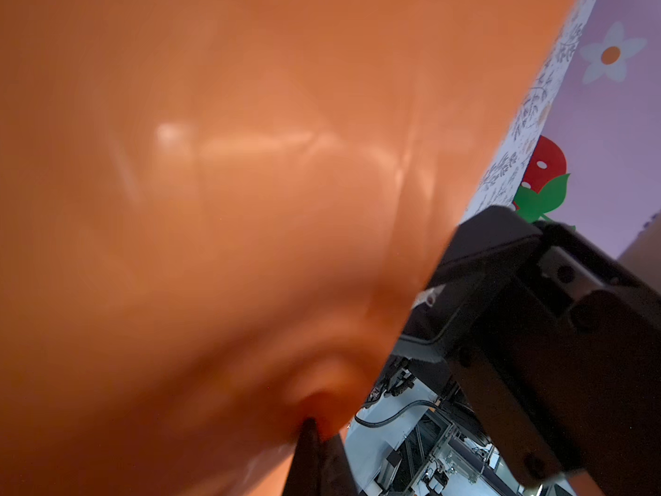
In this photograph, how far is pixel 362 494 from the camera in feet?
2.311

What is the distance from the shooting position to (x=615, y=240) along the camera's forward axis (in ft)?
1.525

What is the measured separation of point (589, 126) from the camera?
0.432 m

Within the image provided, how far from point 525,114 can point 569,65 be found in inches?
5.83

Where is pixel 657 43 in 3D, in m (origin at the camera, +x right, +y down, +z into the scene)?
(0.364, -0.213, 0.363)

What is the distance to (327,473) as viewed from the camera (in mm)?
70

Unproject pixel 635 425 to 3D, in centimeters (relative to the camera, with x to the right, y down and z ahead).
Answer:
(8.3, 4.5, 8.6)

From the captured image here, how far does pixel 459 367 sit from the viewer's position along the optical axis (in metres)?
0.128

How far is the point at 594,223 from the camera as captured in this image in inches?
18.60

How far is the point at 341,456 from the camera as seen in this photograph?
0.076 m

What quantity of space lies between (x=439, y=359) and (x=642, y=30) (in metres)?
0.475

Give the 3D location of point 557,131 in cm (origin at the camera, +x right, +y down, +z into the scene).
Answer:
(32.3, -15.5, 45.8)

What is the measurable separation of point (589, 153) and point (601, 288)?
1.535ft

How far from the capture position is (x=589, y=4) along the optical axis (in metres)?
0.336

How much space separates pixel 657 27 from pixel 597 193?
18.4cm

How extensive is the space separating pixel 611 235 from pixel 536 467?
0.508m

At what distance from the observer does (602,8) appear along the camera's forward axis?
0.377 meters
